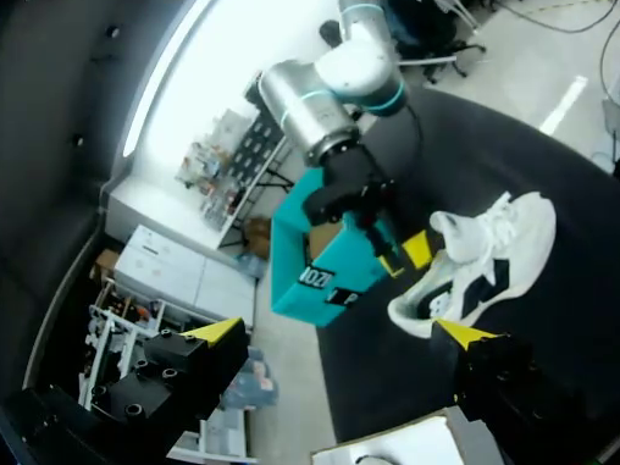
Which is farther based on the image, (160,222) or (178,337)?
(160,222)

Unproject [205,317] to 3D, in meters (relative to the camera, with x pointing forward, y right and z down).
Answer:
(2.762, -1.251, 1.002)

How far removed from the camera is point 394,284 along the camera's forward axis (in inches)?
19.96

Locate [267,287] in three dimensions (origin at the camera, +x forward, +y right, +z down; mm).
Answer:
(3209, -543, 696)

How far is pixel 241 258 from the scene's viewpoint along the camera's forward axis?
11.452 feet

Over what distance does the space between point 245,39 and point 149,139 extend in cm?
190.0

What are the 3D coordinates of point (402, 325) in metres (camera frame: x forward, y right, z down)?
(0.325, 0.125, 0.130)

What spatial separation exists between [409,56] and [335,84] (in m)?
2.193

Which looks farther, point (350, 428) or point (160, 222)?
point (160, 222)

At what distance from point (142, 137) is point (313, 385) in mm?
3699

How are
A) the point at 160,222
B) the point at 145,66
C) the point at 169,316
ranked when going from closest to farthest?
the point at 145,66 → the point at 169,316 → the point at 160,222

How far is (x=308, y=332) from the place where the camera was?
2049 mm

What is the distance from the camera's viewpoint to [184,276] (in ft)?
9.513

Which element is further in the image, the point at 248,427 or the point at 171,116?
the point at 171,116

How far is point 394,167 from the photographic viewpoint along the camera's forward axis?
0.680m

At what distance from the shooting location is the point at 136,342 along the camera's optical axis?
7.421 feet

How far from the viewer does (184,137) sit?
3.051 meters

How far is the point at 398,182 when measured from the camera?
0.639m

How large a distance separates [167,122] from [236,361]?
372.8 centimetres

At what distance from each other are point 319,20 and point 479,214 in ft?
10.105

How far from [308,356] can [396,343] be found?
167.7 centimetres

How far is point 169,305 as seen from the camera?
2585mm

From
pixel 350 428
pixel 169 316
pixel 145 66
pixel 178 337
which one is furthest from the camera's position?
pixel 169 316
